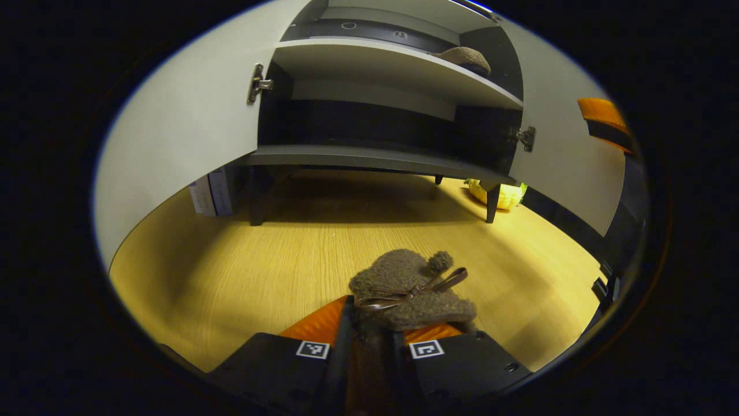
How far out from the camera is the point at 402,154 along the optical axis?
0.28 meters

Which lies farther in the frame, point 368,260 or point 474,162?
point 474,162

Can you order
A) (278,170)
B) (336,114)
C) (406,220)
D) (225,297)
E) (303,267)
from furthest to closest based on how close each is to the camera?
(336,114), (406,220), (278,170), (303,267), (225,297)

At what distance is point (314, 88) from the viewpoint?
0.40 metres

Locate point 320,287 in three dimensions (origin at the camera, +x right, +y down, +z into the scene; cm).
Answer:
(-5.4, 9.7, 18.4)

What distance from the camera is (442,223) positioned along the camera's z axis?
1.138ft

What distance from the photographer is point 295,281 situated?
0.605 ft

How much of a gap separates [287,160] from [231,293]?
0.632ft

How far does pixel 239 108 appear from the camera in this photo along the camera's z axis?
130 mm

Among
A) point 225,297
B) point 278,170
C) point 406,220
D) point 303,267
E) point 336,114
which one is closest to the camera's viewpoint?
point 225,297

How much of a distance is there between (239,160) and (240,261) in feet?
0.48

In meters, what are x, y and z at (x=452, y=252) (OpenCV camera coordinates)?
(0.134, 0.076, 0.268)

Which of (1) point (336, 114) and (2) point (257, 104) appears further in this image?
(1) point (336, 114)

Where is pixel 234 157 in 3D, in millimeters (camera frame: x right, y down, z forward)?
(-141, -63, 149)

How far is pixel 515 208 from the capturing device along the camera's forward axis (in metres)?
0.50

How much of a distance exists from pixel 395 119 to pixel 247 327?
593 mm

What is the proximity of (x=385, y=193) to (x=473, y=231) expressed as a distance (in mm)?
232

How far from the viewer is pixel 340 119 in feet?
1.50

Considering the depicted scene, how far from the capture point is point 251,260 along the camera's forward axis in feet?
0.65

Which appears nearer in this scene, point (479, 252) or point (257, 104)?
point (257, 104)

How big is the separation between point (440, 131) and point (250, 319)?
659mm

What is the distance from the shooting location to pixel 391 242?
0.28 m

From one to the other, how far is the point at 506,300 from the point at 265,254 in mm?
337
